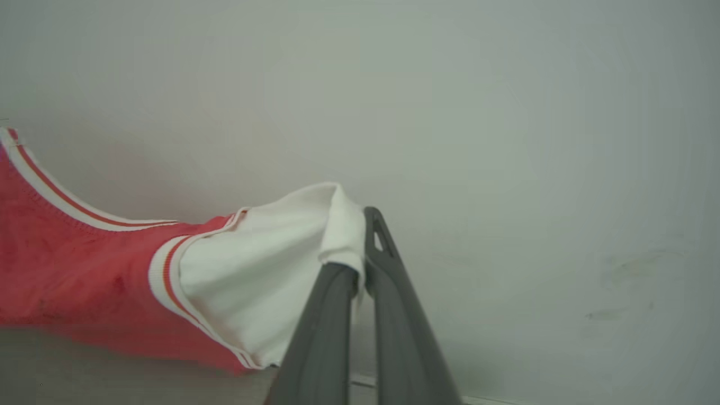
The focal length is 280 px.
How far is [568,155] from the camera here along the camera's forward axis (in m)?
0.257

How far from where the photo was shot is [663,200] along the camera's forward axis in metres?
0.271

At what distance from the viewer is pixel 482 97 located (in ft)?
0.776

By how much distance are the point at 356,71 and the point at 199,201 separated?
23.3cm

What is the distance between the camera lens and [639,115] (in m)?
0.231

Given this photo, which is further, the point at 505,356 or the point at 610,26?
the point at 505,356

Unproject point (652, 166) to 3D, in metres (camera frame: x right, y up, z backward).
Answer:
(0.288, 0.032, -0.254)

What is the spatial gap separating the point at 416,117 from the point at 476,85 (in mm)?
56

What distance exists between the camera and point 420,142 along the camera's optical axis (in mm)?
262

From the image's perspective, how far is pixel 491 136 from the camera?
0.254 metres

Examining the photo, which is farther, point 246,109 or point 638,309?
point 638,309

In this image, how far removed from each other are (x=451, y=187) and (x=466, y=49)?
0.417ft

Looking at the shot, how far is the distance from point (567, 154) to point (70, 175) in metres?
0.555

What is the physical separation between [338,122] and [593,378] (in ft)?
1.912

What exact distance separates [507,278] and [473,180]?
15.8 centimetres

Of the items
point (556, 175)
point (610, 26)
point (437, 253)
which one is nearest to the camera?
point (610, 26)

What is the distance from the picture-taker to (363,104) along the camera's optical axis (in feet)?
0.815

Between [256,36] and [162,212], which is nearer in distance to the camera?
[256,36]

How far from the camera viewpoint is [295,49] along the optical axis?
0.750 ft

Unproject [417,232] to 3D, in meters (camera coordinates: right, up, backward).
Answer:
(0.069, -0.039, -0.319)

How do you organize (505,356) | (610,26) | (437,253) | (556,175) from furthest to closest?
(505,356), (437,253), (556,175), (610,26)

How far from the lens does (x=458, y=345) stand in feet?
1.421

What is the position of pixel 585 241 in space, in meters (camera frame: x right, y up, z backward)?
(0.261, -0.049, -0.306)
